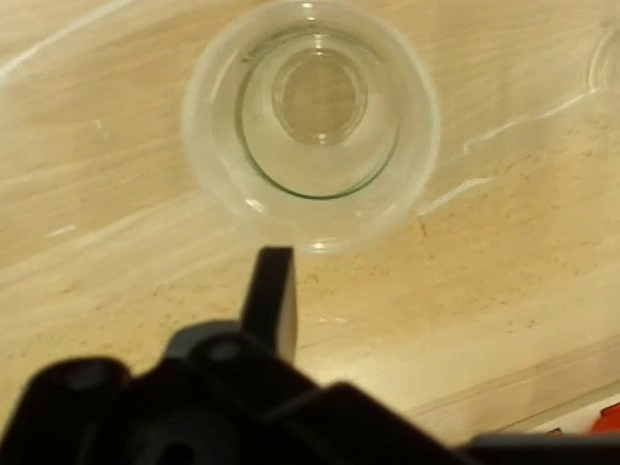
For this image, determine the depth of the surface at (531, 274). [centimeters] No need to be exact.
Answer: ~39 cm
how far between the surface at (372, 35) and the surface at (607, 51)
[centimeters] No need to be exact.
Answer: ~12 cm
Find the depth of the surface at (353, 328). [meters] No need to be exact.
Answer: ~0.41 m
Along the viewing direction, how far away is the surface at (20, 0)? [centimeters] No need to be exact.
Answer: ~38 cm
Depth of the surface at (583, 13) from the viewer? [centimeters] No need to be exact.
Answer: ~36 cm
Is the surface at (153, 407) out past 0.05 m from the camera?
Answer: Yes
